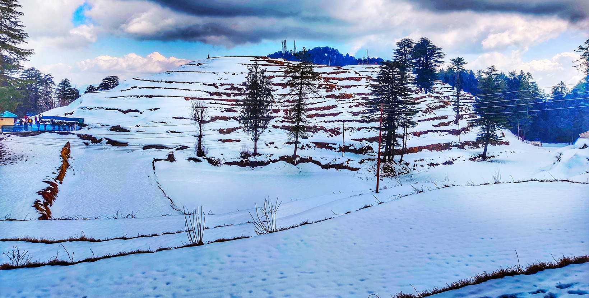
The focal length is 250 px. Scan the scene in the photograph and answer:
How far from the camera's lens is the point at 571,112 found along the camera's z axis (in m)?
49.0

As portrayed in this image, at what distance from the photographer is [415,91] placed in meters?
60.6

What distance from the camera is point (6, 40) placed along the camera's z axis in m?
11.7

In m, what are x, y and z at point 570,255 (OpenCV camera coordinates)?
(7.00, 2.70, 6.39)

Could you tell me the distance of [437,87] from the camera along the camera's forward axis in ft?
233

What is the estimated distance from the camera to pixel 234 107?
44.7m

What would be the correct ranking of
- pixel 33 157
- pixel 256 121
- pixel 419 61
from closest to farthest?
1. pixel 33 157
2. pixel 256 121
3. pixel 419 61

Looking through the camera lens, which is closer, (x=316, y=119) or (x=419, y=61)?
(x=316, y=119)

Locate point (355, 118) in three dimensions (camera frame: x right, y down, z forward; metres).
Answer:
(10.39, -5.27, 43.19)

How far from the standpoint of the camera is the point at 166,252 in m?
7.07

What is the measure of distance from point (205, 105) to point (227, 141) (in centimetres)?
1297

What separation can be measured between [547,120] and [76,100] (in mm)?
94572

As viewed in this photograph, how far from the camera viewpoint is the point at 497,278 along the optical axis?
5.37 metres

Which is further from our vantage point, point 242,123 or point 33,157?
point 242,123

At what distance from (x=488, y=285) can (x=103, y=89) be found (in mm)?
74414

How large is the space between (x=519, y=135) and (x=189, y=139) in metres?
68.2

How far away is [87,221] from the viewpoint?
1293 cm

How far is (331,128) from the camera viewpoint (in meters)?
38.6

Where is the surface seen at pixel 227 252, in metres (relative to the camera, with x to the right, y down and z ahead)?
(-1.87, 2.91, 7.05)

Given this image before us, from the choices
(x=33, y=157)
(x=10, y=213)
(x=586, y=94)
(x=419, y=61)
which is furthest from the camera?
(x=419, y=61)

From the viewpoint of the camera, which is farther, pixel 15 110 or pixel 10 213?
pixel 15 110

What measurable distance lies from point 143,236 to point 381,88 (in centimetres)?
2950

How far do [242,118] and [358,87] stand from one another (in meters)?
36.5
